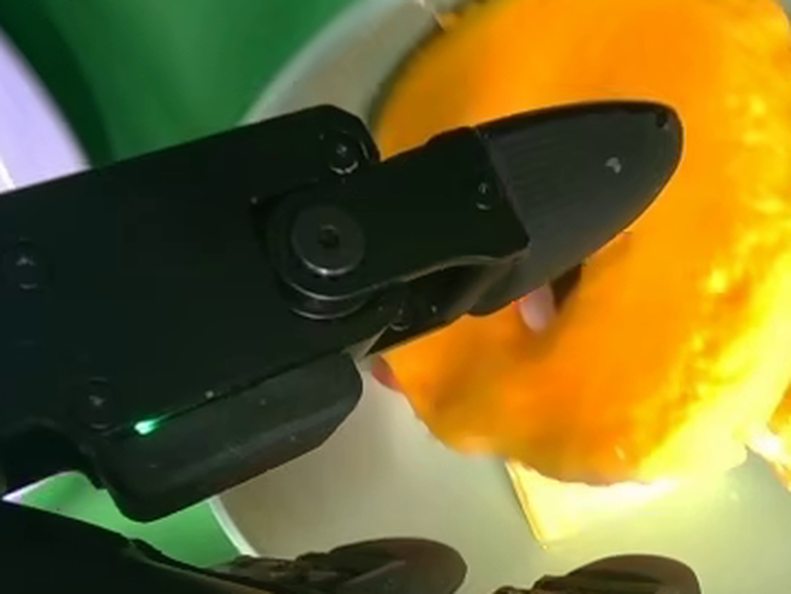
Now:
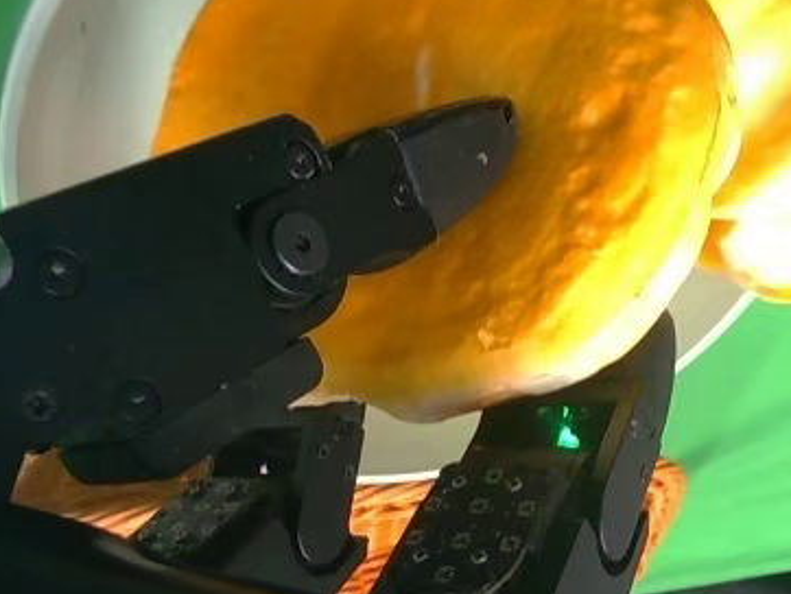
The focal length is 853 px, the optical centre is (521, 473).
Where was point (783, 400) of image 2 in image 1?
out of view
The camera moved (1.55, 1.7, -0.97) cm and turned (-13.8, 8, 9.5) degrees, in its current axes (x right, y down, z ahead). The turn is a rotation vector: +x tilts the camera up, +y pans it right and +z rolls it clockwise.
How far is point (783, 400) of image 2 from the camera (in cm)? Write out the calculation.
In image 1: out of view, so can't triangulate
Estimated depth ≈ 48.0 cm
